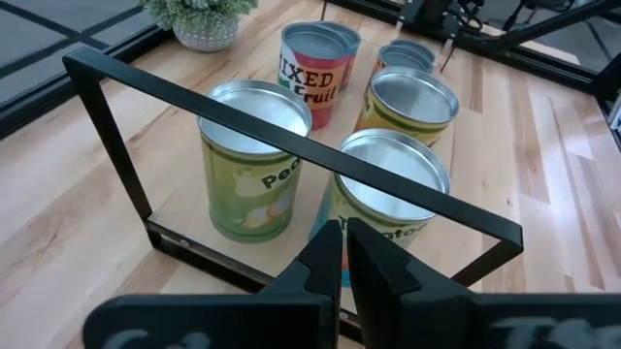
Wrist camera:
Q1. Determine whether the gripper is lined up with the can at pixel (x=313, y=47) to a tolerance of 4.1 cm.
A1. nope

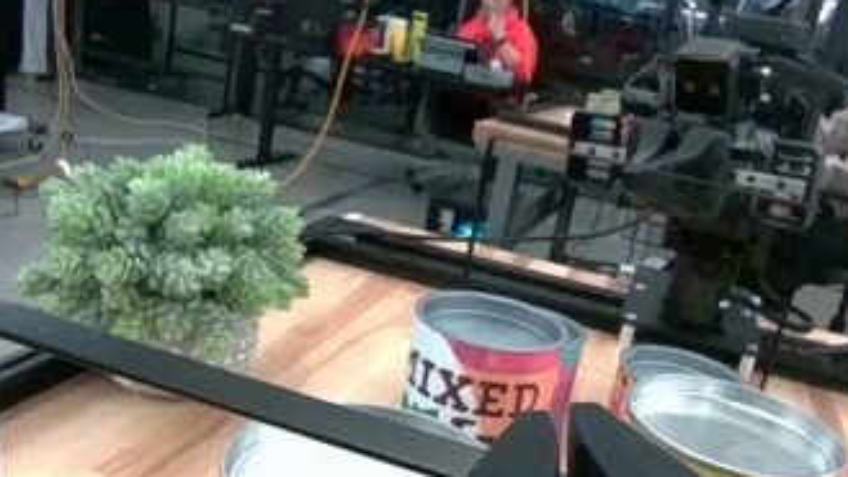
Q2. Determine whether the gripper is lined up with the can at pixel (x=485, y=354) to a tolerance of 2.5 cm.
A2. nope

